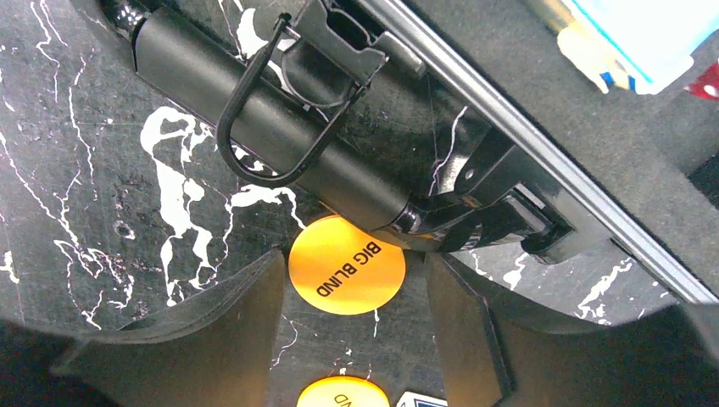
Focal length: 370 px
1. How far do I need to slide sideways to line up with the orange round BIG BLIND disc at (345, 266)?
0.4 centimeters to the left
